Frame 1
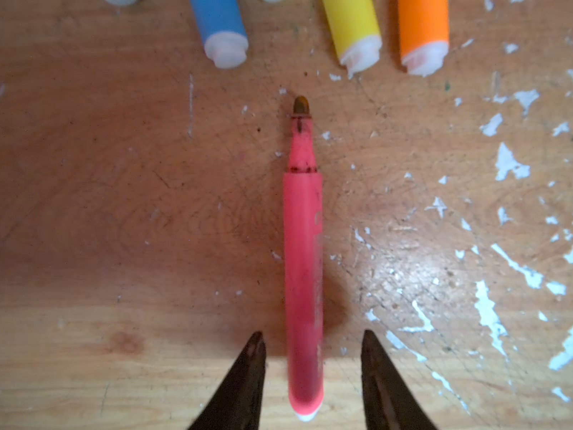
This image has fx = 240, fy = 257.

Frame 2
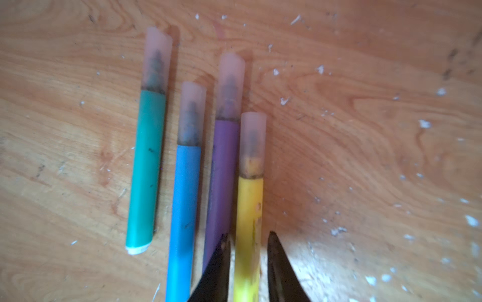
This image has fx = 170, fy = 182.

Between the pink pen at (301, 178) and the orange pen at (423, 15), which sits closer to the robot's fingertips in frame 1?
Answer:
pink pen
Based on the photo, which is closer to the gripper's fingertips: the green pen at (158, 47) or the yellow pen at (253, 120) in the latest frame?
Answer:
yellow pen
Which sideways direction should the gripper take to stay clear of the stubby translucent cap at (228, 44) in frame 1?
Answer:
right
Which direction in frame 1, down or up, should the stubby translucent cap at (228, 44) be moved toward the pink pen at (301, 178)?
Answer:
down
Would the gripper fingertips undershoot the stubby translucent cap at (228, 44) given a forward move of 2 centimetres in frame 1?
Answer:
Yes
